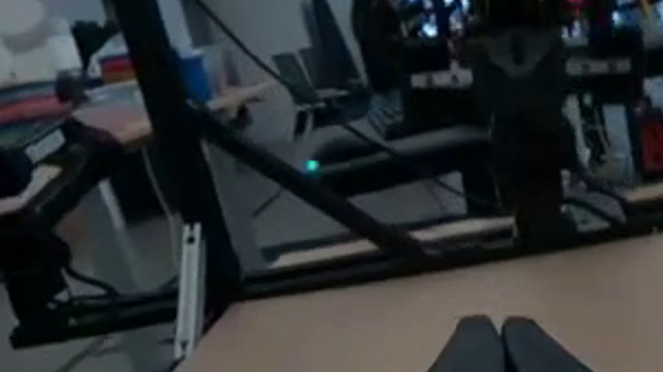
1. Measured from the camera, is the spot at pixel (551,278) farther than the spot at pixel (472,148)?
No
